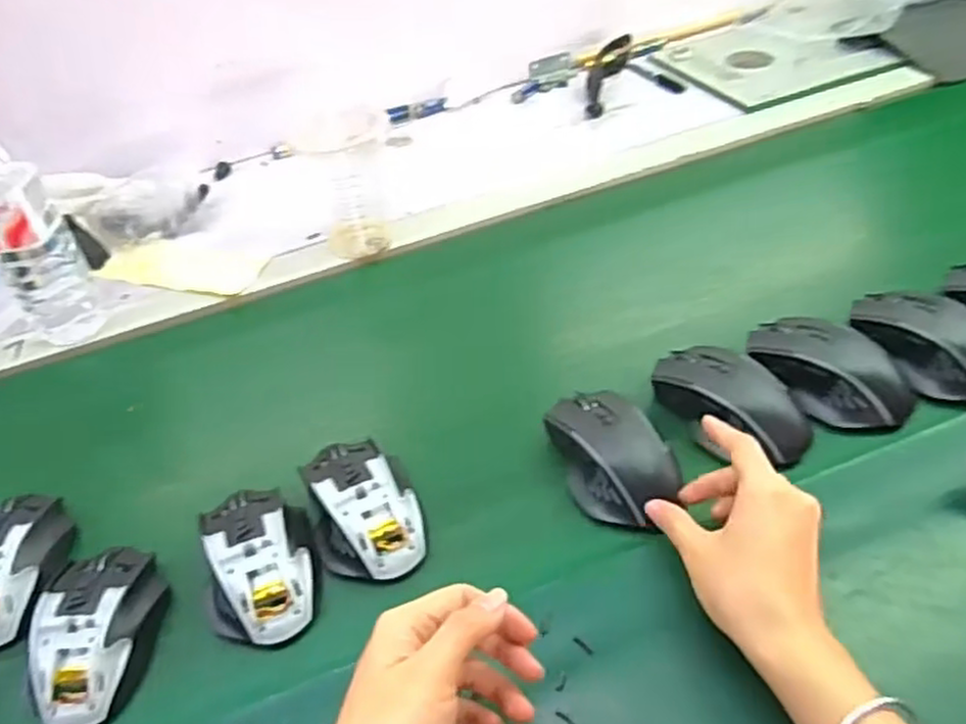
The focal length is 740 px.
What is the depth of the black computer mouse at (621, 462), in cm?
50.8
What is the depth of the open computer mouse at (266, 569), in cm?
48.2
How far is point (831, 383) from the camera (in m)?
0.522
